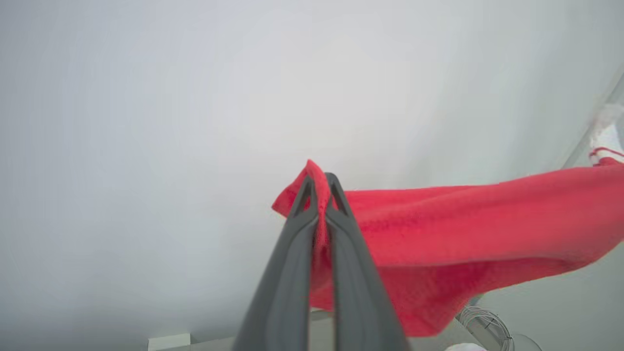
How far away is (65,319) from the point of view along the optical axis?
15.28 inches

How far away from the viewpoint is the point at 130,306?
427 mm

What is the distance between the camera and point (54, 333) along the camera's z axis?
14.82 inches

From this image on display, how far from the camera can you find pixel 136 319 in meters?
0.436

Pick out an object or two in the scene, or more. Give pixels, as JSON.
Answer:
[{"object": "garment", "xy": [463, 229]}]

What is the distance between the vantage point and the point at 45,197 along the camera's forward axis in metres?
0.324
